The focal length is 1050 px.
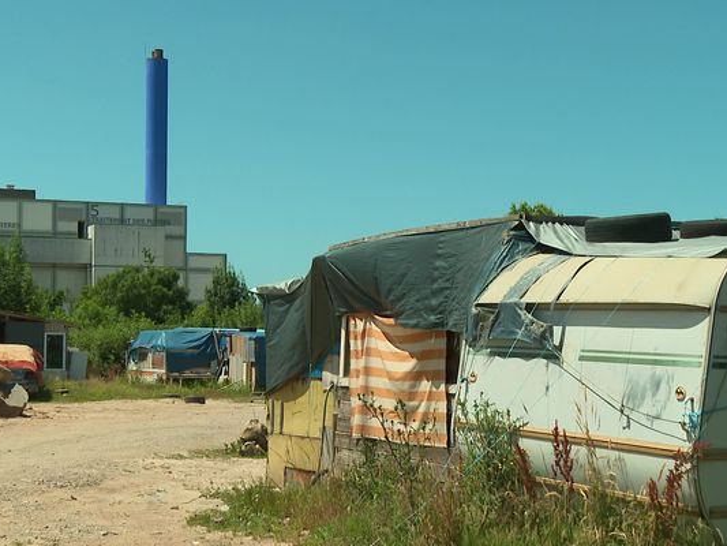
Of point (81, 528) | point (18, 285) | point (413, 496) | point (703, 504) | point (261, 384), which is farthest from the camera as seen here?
point (18, 285)

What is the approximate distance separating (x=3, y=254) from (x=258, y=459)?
137ft

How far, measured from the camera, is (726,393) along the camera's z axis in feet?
21.8

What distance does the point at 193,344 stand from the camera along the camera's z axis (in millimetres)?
41951

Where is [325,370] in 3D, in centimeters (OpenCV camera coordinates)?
(-43, 111, 1191)

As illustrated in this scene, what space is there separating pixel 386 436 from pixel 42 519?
4597mm

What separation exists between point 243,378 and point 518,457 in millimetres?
31848

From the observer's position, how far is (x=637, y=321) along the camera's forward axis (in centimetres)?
707

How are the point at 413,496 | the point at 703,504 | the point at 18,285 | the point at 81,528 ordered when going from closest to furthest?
the point at 703,504 < the point at 413,496 < the point at 81,528 < the point at 18,285

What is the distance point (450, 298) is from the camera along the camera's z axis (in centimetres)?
954

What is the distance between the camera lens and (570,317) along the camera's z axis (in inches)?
301

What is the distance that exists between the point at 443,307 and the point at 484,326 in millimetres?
1041

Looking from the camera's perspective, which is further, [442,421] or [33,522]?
[33,522]

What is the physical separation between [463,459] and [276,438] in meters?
4.90

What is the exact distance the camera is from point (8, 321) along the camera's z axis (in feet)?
132

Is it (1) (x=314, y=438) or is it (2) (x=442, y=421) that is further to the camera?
(1) (x=314, y=438)

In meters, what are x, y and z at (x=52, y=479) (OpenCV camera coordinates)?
(-4.41, 2.93, 14.85)

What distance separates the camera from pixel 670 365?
6.77 meters

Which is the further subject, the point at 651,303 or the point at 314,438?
the point at 314,438

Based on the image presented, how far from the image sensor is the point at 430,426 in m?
9.56

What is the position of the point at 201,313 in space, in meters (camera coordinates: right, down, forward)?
(-9.76, 2.42, 63.02)

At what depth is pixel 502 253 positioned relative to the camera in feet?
29.3

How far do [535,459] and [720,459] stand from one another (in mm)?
1592
